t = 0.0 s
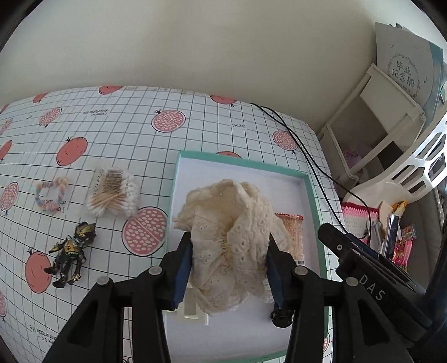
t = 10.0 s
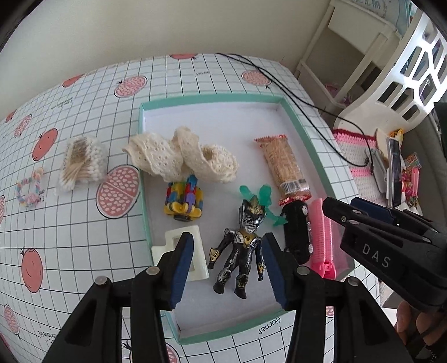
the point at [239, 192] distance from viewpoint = 25.6 centimeters
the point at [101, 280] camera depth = 6.0 centimeters
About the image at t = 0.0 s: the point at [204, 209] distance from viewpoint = 11.3 centimeters
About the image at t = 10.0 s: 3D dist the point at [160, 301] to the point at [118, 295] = 2.1 centimeters
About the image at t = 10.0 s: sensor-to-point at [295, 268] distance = 7.1 centimeters
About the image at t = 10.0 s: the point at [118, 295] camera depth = 5.7 centimeters
